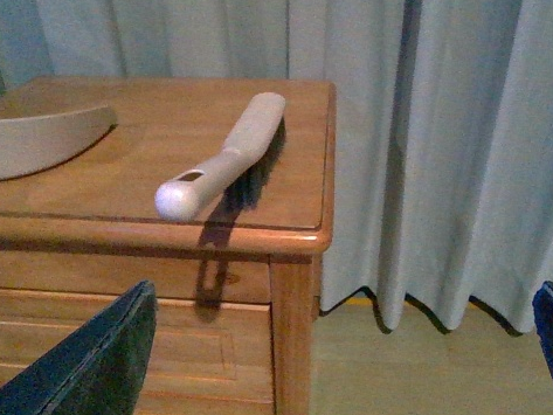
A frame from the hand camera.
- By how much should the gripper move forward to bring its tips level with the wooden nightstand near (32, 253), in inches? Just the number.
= 10.9
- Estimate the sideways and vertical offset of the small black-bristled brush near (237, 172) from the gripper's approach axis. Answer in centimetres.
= left by 5.8, down by 8.9
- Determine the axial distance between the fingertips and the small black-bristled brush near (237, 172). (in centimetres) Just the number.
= 23.1
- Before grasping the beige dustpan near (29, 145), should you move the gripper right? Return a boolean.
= False
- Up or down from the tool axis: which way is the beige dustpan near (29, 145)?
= down
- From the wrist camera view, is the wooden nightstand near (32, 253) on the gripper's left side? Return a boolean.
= True
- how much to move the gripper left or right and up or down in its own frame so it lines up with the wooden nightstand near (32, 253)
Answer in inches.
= left by 10.6, down by 7.8
